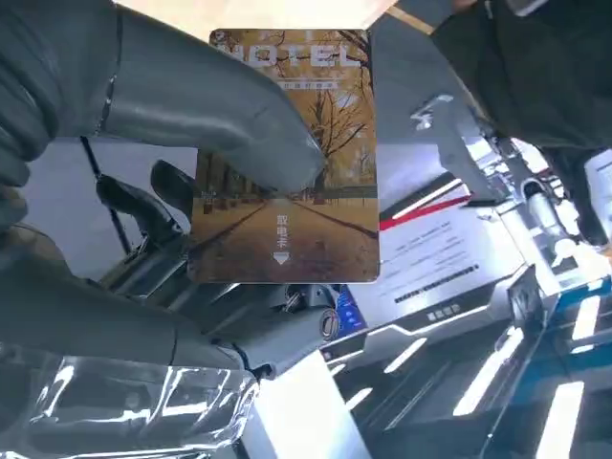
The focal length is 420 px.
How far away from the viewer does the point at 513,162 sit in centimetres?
192.6

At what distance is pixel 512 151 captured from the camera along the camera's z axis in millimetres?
1941

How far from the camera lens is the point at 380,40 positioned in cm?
223.2

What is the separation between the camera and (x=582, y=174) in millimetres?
1781

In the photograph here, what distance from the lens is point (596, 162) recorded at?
1.725 metres

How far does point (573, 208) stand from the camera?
1906 millimetres

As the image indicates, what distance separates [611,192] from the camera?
1.703 m

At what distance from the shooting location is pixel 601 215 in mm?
1727
